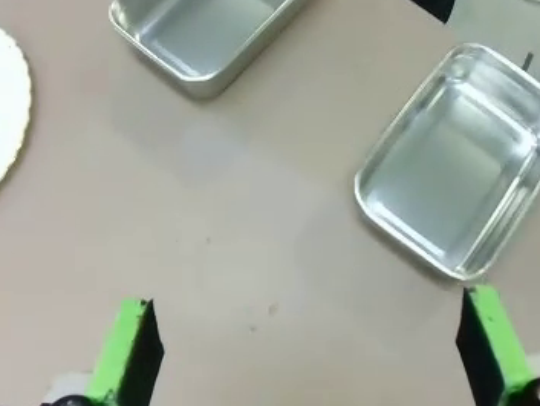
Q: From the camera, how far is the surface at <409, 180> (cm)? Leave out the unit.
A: 45.9
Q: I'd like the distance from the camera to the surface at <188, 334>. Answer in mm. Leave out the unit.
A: 430
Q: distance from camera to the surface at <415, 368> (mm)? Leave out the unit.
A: 416
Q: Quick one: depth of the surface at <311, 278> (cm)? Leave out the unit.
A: 44.0
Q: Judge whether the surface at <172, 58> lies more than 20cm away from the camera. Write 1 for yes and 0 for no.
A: 1
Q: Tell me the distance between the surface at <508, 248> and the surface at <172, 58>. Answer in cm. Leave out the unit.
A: 34.7
